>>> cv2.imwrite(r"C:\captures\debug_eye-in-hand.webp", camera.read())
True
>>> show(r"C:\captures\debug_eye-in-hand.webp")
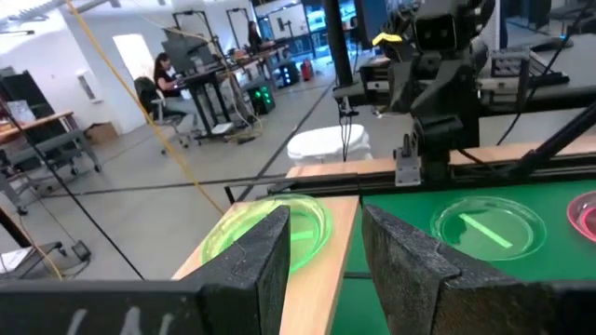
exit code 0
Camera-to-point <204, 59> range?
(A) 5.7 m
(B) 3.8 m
B
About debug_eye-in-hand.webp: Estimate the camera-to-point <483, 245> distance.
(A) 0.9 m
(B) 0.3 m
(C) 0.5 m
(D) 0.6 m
C
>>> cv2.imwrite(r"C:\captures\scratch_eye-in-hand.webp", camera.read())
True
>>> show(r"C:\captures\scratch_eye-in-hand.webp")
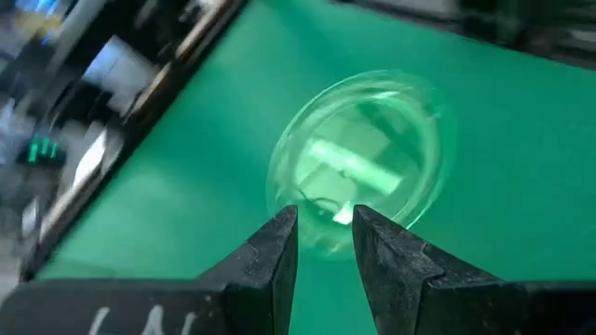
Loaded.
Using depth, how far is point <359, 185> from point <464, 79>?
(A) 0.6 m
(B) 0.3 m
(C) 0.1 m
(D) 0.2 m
C
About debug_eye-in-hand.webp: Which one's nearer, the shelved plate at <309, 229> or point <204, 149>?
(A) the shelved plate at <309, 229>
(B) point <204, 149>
A
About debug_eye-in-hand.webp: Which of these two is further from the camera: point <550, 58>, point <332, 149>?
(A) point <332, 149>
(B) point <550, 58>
A
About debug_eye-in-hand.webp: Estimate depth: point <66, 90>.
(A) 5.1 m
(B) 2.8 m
A
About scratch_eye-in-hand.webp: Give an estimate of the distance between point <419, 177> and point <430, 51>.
0.1 m
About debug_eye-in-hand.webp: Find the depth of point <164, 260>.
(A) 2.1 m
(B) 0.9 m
A
